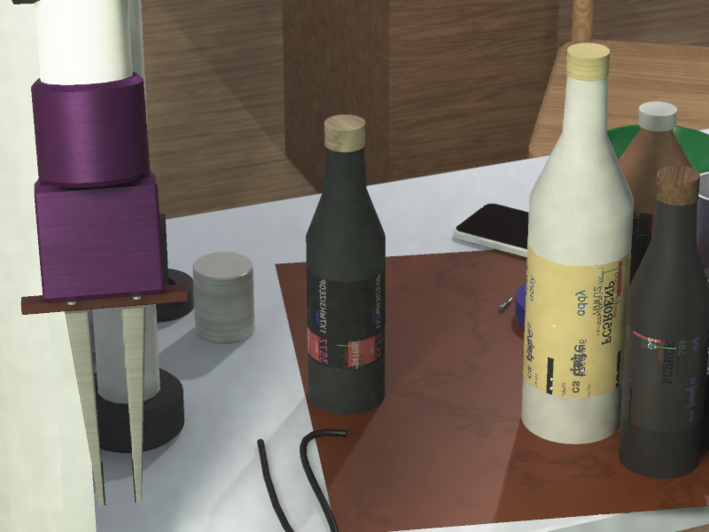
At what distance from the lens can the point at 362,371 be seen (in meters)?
1.676

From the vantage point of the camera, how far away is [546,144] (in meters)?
2.763

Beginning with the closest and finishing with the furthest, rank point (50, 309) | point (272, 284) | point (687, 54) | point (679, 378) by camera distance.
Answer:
point (50, 309) → point (679, 378) → point (272, 284) → point (687, 54)

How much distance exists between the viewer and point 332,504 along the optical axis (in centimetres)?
157.9

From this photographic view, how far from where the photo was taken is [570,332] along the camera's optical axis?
1608 millimetres

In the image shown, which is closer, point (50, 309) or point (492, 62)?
point (50, 309)

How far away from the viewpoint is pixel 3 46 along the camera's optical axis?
1.310 meters

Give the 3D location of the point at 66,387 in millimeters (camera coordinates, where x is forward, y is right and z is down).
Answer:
(1346, -176, 74)

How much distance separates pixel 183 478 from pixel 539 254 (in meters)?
0.307

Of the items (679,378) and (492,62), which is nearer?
(679,378)

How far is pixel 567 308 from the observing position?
62.99 inches

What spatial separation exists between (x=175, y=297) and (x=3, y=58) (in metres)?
0.244

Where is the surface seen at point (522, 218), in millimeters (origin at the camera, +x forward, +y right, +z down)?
(1979, 151, -43)

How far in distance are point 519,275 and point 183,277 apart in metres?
0.290

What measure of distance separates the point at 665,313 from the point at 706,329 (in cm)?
4.0

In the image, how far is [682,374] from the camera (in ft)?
5.147

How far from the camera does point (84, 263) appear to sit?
3.741 ft
